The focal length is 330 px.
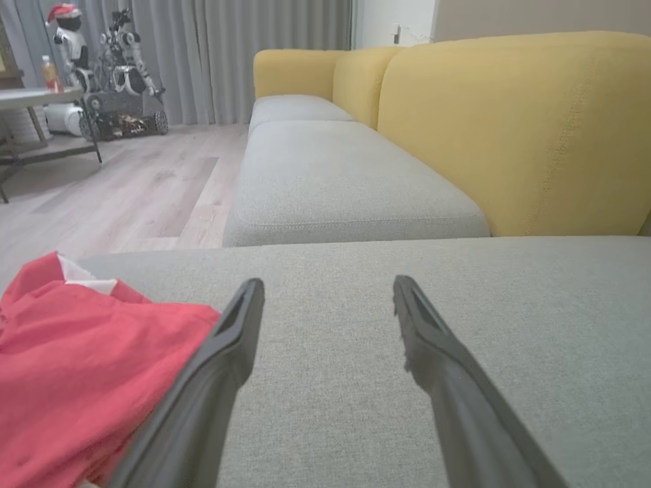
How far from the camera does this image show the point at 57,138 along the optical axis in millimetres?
2754

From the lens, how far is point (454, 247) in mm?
475

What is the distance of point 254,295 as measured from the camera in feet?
0.315

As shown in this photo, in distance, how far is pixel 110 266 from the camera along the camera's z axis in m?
0.439

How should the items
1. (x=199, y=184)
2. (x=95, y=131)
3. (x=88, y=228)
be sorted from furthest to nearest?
(x=95, y=131) > (x=199, y=184) > (x=88, y=228)

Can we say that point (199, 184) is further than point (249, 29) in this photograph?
No

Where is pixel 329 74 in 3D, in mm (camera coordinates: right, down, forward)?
(29, -1304, 2598)

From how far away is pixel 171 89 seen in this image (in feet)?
10.767

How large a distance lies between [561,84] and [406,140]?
0.680m

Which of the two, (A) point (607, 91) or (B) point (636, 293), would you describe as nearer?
(B) point (636, 293)

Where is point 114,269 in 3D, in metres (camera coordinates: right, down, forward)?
(-0.277, 0.033, 0.430)

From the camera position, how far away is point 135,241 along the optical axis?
1.243 m

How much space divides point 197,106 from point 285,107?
1874mm

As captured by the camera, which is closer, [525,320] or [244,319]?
[244,319]

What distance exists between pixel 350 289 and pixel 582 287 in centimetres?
27.1

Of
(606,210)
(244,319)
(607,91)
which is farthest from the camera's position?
(606,210)

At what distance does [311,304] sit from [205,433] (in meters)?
0.285

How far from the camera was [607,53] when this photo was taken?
0.543m

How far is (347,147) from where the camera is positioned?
1.012 meters

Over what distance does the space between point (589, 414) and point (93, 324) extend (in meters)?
0.383

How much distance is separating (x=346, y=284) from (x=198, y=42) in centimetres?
360.0

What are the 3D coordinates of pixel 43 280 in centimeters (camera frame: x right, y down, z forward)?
(-25.3, 3.3, 29.0)

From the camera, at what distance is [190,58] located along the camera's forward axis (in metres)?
3.193
